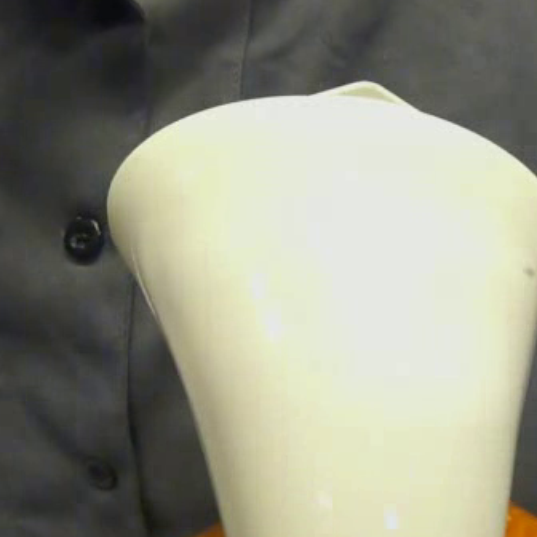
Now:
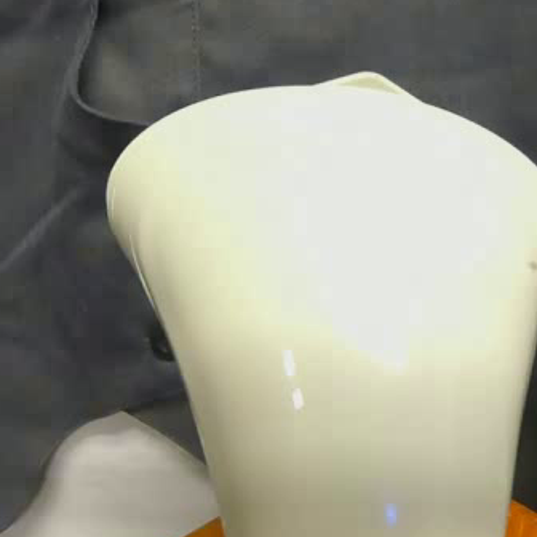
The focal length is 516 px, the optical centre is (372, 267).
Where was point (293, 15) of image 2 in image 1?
hidden
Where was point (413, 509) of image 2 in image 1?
moved
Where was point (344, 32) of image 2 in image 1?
hidden
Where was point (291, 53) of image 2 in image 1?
out of view
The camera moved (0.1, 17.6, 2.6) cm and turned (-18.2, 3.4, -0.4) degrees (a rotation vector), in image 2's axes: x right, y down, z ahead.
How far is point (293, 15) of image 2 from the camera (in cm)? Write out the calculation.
Same point in image 1: hidden, so can't triangulate
Estimated depth ≈ 19.0 cm
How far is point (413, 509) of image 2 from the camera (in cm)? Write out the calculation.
Same point in image 1: it moved, so can't triangulate
Estimated depth ≈ 7.7 cm
